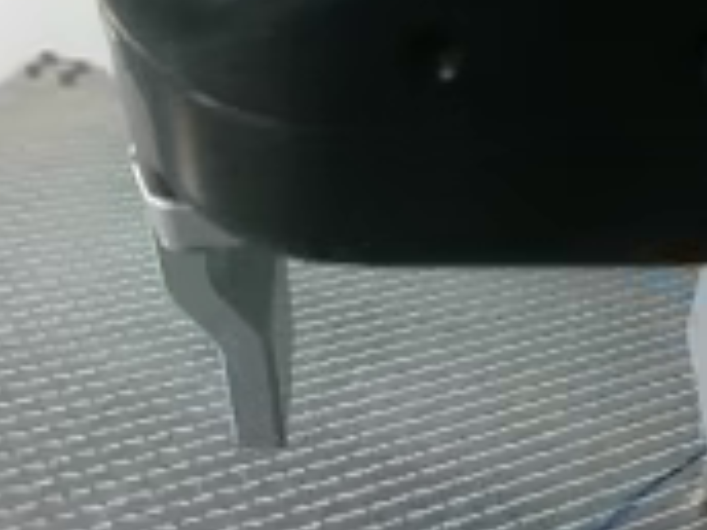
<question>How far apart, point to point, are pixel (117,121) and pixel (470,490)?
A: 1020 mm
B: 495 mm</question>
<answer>B</answer>
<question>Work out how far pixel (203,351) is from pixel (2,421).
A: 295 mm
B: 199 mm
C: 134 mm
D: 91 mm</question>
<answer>C</answer>
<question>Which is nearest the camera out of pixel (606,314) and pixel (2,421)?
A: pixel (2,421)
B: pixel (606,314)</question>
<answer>A</answer>
